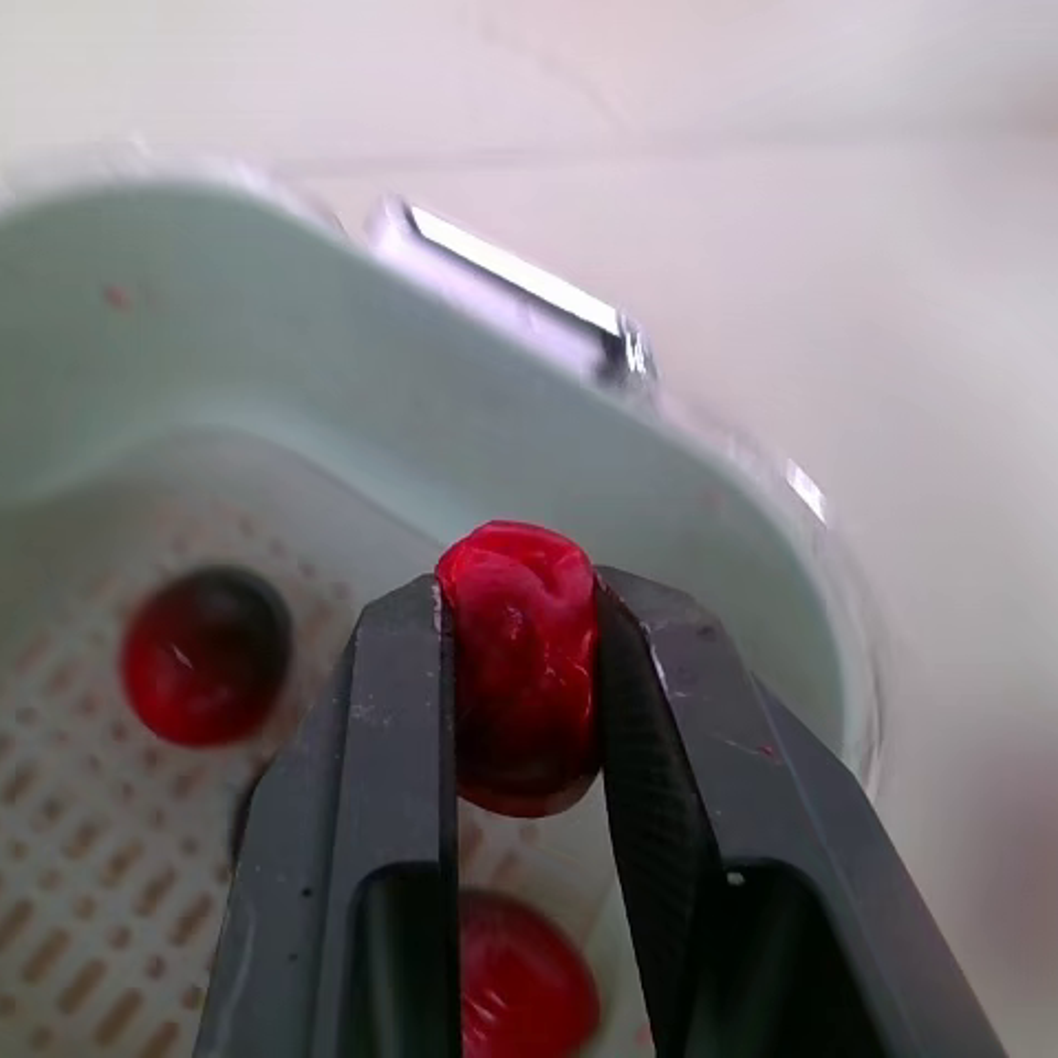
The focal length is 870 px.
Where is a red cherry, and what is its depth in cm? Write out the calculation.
Location: (186, 688)
Edges: (127, 636), (283, 675)
Size in the image = √((283 - 127)² + (675 - 636)²) = 161 px
True size ≈ 3.2 cm
Distance from the camera = focal length · true size / size in the image = 870 · 3.2 / 161 = 17.3 cm
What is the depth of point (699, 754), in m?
0.063
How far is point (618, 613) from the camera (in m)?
0.082
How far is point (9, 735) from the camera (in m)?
0.165
